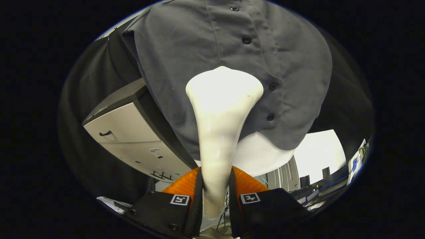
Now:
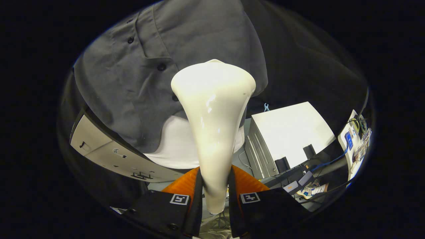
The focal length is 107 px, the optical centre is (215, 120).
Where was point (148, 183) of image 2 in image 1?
[155, 183]
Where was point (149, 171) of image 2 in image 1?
[174, 173]
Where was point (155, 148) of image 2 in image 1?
hidden
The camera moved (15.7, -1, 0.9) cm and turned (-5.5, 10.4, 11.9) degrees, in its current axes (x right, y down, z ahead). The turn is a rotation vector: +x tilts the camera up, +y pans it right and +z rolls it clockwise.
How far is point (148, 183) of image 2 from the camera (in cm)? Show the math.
In image 1: (155, 183)
Lens distortion: too large to triangulate
Depth ≈ 99.1 cm
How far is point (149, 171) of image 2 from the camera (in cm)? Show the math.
In image 1: (174, 173)
Lens distortion: too large to triangulate
Depth ≈ 51.4 cm
